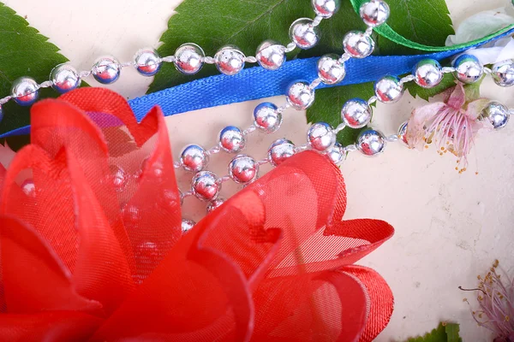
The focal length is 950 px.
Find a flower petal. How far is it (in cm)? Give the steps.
Position in the image: (421, 122)
Opposite edges: (409, 144), (436, 102)
Size in the image = sqrt((436 - 409)**2 + (144 - 102)**2) = 50 px
Actual size ~ 1.3 cm
Depth = focal length * actual size / size in the image = 950 * 1.3 / 50 = 24.7 cm
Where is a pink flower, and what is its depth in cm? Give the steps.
Position in the image: (447, 123)
Opposite edges: (406, 138), (489, 101)
Size in the image = sqrt((489 - 406)**2 + (138 - 101)**2) = 91 px
Actual size ~ 2.3 cm
Depth = focal length * actual size / size in the image = 950 * 2.3 / 91 = 24.0 cm
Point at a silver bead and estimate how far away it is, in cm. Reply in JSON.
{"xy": [358, 44], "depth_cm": 22.7}
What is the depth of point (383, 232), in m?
0.215
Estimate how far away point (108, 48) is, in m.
0.228
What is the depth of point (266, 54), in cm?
22.7
